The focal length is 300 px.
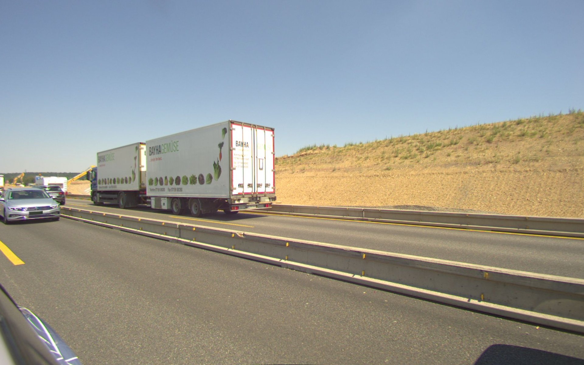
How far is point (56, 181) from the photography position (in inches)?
1406

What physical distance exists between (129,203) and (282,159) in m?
11.5

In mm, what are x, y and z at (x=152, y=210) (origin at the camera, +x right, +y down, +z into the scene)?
(-8722, 1800, 19669)

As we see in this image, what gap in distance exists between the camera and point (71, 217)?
45.8 ft

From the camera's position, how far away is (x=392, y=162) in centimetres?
4743

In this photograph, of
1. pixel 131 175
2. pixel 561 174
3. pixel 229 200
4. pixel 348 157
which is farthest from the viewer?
pixel 348 157

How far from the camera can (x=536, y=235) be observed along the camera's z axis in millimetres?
8316

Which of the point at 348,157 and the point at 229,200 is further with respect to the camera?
the point at 348,157

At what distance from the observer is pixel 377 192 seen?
3766 centimetres

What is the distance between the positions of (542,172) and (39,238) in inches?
1509

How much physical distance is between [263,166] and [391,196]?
26670 mm

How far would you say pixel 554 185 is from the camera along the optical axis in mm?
27335

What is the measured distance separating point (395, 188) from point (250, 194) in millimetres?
28699

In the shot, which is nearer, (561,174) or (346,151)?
(561,174)

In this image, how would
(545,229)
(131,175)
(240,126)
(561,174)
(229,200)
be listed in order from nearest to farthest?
1. (545,229)
2. (240,126)
3. (229,200)
4. (131,175)
5. (561,174)

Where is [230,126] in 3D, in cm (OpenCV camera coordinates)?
(-231, -216, 1226)

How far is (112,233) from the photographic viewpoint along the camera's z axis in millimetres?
9898

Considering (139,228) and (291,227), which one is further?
(291,227)

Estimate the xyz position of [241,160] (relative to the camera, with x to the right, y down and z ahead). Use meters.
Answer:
(-1.81, -0.78, 11.82)

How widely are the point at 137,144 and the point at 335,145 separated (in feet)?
185

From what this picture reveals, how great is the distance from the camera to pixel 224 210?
1389 cm

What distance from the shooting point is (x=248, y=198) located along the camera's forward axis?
11959mm

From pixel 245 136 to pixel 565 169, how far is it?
1280 inches
